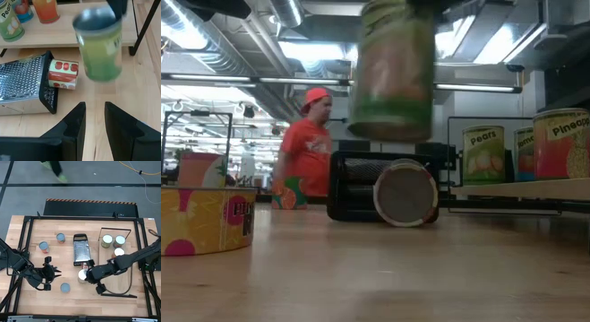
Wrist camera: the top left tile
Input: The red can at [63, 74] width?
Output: 2.3 in.
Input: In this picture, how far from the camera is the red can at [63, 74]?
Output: 11.7 in.
